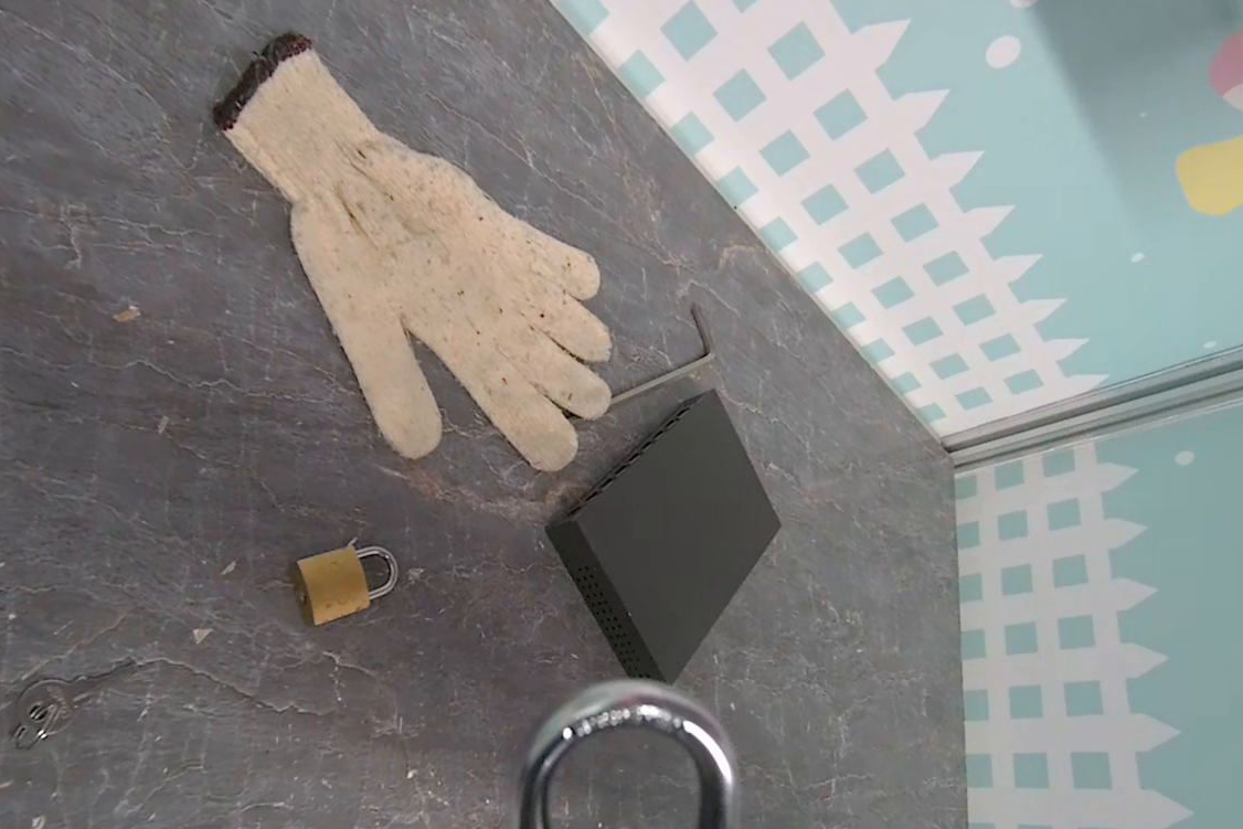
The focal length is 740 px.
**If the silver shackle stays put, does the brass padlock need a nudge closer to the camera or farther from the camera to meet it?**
closer

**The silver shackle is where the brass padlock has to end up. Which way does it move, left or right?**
right

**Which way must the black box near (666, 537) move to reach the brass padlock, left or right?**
left

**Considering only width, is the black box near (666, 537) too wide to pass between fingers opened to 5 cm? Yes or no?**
yes

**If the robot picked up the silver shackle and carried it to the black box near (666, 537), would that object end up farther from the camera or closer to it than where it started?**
farther

